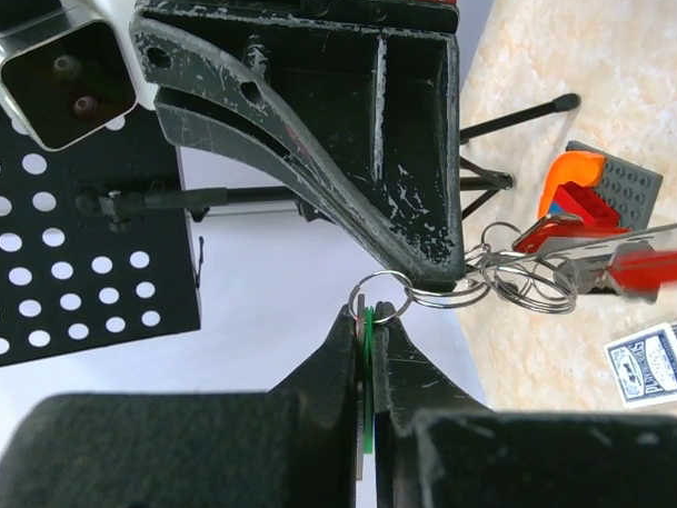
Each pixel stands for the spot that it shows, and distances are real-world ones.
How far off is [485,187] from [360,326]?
0.564 metres

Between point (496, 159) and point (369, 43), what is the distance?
0.591 meters

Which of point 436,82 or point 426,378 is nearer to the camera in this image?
point 426,378

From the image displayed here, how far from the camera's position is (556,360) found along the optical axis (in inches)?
23.24

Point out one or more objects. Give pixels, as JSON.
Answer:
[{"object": "green-tagged key", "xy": [367, 358]}]

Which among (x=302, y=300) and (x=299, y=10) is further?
(x=302, y=300)

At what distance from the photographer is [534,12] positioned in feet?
1.889

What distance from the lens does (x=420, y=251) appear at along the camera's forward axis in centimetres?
12.8

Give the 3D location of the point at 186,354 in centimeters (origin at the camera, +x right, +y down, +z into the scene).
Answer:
(-25.4, 16.8, 82.5)

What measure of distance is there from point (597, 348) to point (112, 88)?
20.69 inches

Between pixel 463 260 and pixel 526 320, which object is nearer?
pixel 463 260

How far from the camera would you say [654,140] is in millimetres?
419

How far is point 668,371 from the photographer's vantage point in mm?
401

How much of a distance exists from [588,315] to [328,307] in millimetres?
484

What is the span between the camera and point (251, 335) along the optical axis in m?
0.856

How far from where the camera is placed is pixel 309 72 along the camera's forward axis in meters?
0.155

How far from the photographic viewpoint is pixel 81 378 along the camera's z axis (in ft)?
2.580

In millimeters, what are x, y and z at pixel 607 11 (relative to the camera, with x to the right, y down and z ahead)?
(271, -244, 460)
